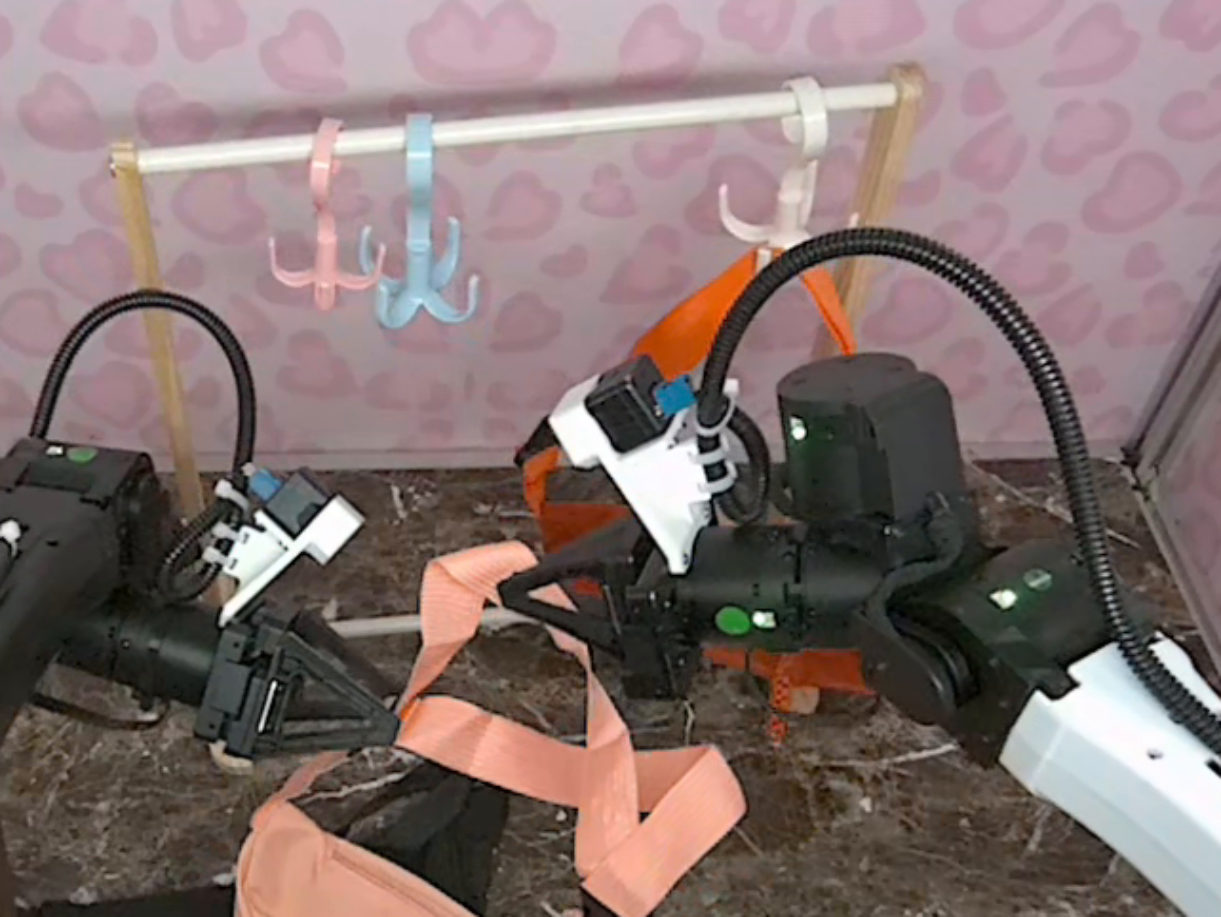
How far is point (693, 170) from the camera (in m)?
1.062
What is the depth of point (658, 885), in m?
0.780
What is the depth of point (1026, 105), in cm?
101.8
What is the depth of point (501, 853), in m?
0.991
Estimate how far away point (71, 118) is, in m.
1.019
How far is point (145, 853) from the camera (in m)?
0.994
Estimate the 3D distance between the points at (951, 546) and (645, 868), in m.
0.283
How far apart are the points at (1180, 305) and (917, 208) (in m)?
0.256
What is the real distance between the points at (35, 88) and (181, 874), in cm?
56.1
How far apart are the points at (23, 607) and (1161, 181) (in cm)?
91.3
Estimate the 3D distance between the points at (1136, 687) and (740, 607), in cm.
16.8
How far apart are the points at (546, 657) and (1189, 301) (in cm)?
59.8
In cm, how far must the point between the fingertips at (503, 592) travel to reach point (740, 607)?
13.1
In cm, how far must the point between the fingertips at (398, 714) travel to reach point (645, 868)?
16.0
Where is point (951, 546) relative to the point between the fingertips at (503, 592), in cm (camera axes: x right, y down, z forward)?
17.1, -2.0, -14.6
